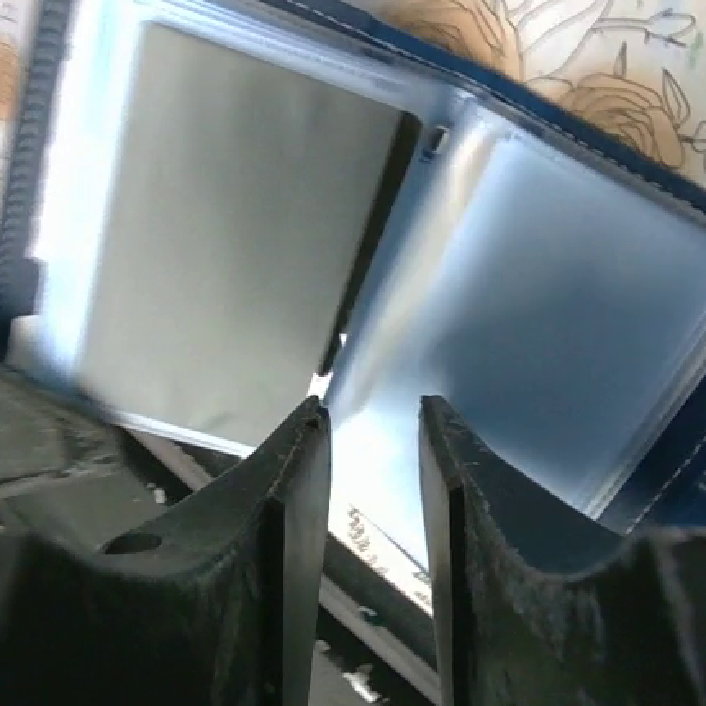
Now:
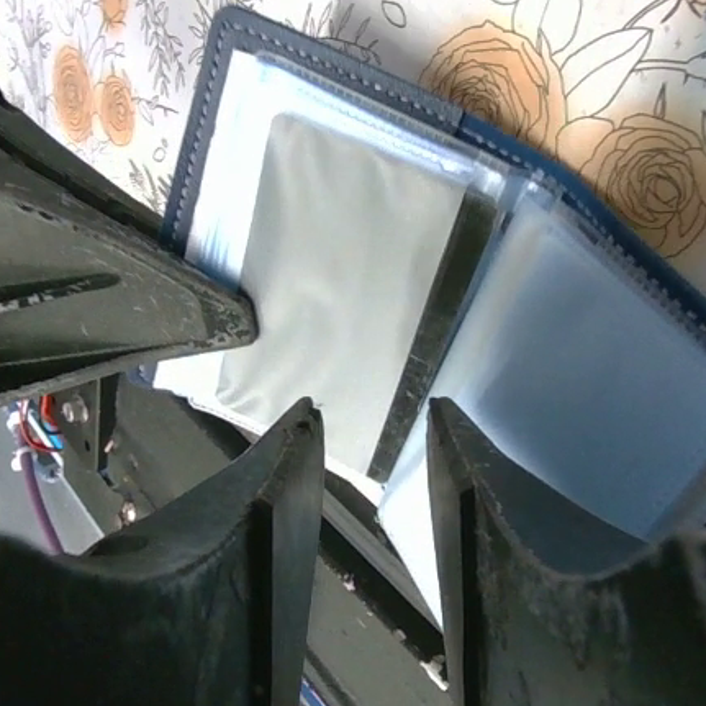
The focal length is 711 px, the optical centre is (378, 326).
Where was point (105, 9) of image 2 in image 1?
out of view
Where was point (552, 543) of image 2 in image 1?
on the gripper
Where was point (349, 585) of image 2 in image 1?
hidden
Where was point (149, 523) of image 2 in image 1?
on the gripper
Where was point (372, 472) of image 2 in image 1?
hidden
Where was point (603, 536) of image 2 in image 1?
on the gripper
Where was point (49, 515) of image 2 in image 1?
out of view
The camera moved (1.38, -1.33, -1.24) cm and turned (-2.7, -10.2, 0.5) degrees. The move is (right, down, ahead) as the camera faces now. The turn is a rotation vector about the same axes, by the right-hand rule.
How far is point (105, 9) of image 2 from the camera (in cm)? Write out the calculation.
Match in image 1: out of view, so can't triangulate
Estimated depth ≈ 26.3 cm
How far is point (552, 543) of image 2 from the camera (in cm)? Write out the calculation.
Match in image 1: it moves with the camera, so can't triangulate
Estimated depth ≈ 7.3 cm
